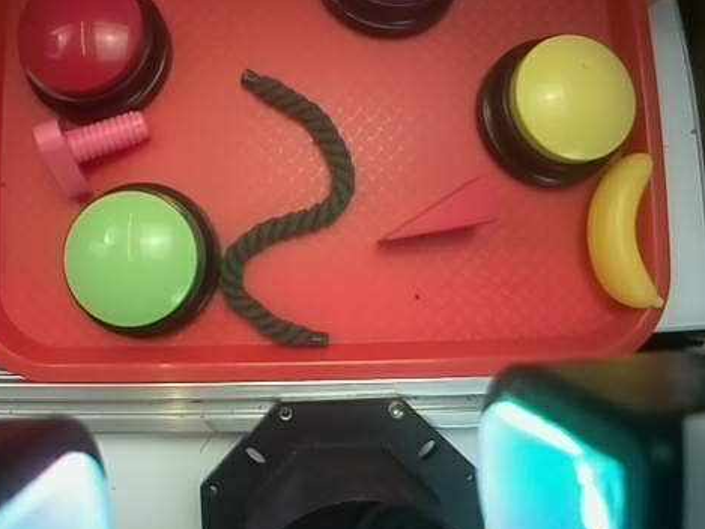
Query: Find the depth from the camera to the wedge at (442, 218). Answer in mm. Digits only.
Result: 270
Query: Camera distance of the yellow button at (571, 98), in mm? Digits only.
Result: 270
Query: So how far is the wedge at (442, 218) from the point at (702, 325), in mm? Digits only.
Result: 198
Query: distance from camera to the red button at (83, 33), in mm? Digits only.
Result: 249
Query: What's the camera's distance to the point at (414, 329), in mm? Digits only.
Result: 294
